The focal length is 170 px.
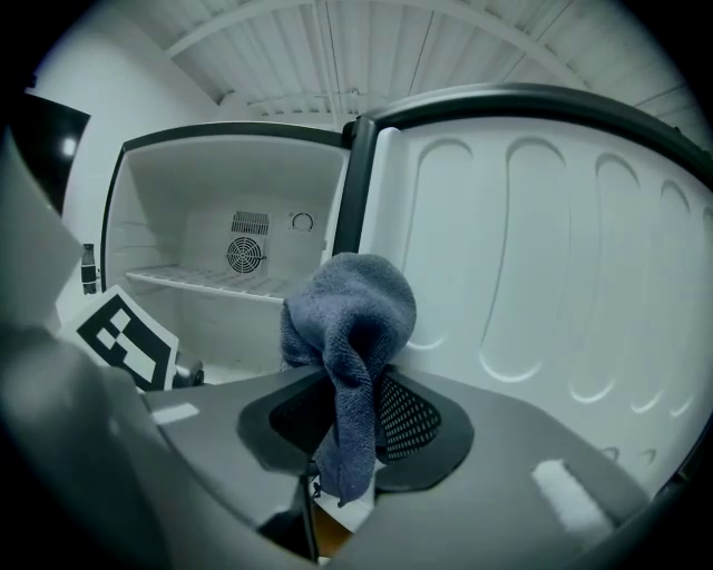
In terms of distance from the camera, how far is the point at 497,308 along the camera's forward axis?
0.266 feet

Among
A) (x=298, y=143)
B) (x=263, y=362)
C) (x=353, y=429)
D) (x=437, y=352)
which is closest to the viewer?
(x=353, y=429)

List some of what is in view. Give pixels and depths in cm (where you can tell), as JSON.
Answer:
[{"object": "shelf", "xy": [213, 284]}, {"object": "blue-grey cloth", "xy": [351, 317], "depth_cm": 8.0}, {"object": "moulded door liner", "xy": [535, 279]}]

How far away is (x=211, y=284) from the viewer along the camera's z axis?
20.8 centimetres

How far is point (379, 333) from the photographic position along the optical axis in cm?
8.7

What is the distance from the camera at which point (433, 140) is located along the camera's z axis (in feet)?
0.322

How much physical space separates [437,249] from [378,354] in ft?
0.243

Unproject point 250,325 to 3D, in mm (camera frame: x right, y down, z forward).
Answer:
(-277, 109, 363)

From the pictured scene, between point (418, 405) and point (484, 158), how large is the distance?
0.479 feet

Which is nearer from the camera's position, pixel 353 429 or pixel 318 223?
pixel 353 429

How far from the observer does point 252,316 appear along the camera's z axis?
363mm

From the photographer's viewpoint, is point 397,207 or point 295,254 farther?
point 295,254

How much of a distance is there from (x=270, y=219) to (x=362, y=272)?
35.0 cm

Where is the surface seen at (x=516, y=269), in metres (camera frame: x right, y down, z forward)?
(0.086, -0.006, 0.075)

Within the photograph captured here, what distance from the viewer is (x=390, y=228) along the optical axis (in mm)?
113

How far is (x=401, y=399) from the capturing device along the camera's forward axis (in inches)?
2.85

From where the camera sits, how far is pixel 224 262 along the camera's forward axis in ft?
1.057

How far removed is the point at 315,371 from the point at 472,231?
124 millimetres
